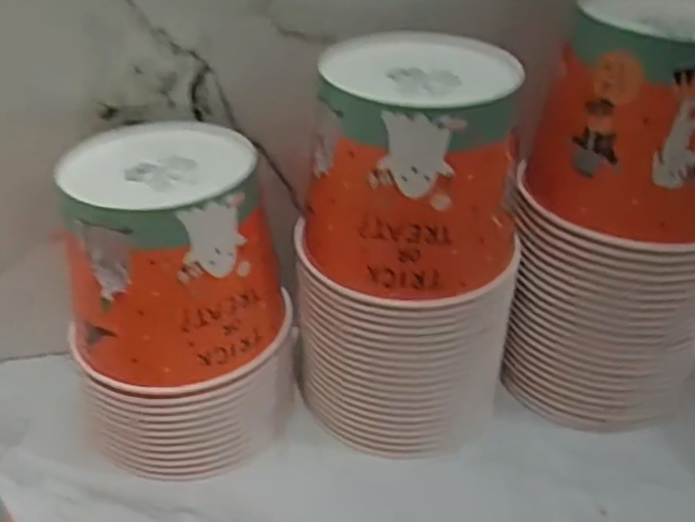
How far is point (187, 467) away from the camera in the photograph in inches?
20.82

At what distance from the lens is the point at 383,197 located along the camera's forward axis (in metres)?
0.45

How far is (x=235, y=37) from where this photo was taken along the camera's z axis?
53.1 cm

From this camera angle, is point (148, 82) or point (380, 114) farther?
point (148, 82)

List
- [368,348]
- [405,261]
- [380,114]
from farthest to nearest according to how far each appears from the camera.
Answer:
[368,348] > [405,261] > [380,114]

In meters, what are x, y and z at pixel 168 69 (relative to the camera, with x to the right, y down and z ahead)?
(-0.132, -0.141, 0.528)

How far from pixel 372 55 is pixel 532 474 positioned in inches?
13.35

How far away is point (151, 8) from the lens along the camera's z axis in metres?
0.51

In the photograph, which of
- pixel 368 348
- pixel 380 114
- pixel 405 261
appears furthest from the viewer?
pixel 368 348

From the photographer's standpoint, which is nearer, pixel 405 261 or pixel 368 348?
pixel 405 261

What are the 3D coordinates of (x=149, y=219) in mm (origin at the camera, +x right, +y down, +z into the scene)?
(-120, -25, 432)

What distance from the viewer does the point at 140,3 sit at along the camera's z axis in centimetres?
50.3

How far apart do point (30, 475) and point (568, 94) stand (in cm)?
46.3

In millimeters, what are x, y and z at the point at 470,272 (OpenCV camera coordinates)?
(82, 8, 482)

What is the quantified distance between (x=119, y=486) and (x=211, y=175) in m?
0.24

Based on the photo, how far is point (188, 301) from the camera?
1.513ft

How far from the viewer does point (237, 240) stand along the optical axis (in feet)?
1.53

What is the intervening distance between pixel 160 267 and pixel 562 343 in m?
0.30

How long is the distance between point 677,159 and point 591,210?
0.206ft

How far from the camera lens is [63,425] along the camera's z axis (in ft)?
1.95

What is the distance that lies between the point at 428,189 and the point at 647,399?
240mm

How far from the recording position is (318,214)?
489mm

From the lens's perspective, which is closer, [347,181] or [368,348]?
[347,181]
